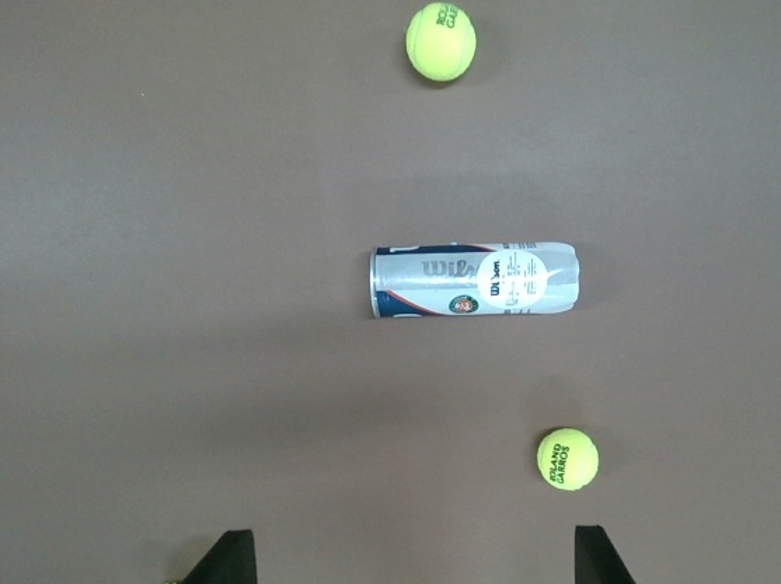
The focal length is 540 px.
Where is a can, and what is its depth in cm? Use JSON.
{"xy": [494, 279], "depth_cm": 54.2}
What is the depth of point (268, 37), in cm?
56.1
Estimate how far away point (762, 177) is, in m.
0.59
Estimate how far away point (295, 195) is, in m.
0.59
